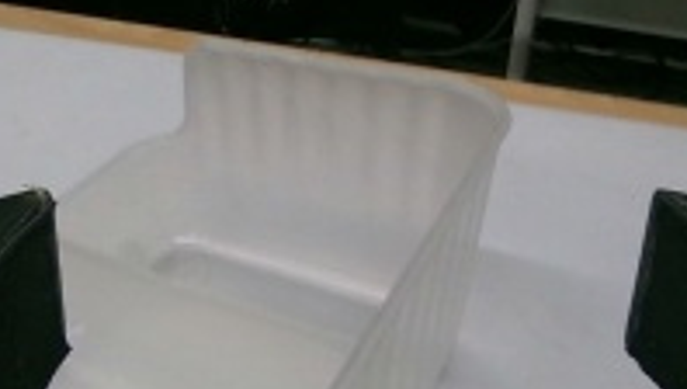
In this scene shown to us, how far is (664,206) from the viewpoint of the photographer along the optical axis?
0.099 metres

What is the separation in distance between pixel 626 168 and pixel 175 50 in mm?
305

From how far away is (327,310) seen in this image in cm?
28.9

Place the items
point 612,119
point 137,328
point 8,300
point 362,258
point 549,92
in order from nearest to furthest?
point 8,300 → point 137,328 → point 362,258 → point 612,119 → point 549,92

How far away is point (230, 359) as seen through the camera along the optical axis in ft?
0.703

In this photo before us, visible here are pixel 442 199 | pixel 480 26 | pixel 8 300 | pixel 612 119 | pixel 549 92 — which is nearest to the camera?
pixel 8 300

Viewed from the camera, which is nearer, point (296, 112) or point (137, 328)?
point (137, 328)

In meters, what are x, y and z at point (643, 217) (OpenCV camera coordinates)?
(0.131, 0.010, 0.343)

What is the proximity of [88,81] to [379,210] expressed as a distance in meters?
0.256

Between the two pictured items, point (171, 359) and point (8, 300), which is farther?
point (171, 359)

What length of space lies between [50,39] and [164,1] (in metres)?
1.222

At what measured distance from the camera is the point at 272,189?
0.951 feet

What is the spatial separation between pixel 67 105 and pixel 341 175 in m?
0.225

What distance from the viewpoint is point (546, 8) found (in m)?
1.630

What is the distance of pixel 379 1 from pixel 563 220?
61.02 inches

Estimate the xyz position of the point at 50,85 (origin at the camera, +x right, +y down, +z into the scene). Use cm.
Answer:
(-18.1, -6.7, 45.0)

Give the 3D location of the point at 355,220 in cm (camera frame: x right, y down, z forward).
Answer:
(0.4, 1.0, 28.3)

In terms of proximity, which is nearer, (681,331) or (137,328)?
(681,331)

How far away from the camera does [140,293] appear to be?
21.4 centimetres

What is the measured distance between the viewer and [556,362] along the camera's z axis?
0.889 feet

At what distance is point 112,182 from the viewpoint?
0.270m

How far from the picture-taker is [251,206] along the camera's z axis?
29.9 cm

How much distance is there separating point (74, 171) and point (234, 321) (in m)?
0.200
